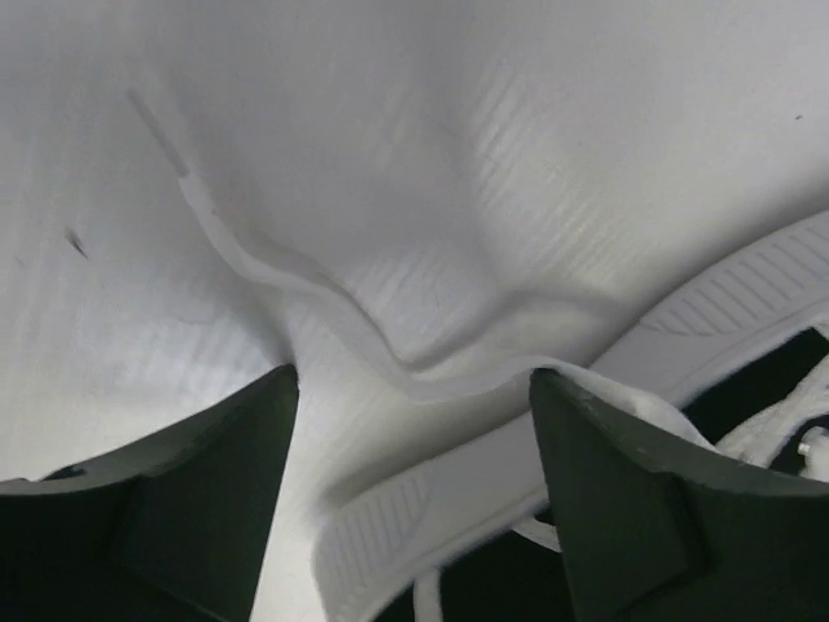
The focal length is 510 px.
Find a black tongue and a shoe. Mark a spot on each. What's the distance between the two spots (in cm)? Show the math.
Black tongue: pixel (764, 382), depth ≈ 12.8 cm
Shoe: pixel (732, 349), depth ≈ 12.9 cm
Offset across the image ≈ 1.1 cm
Depth offset = 12.9 − 12.8 = 0.1 cm
Total distance = √(offset across the image² + depth offset²) = √(1.1² + 0.1²) = 1.1 cm
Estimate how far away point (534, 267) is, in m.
0.143
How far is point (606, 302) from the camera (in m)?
0.157
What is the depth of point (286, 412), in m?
0.140
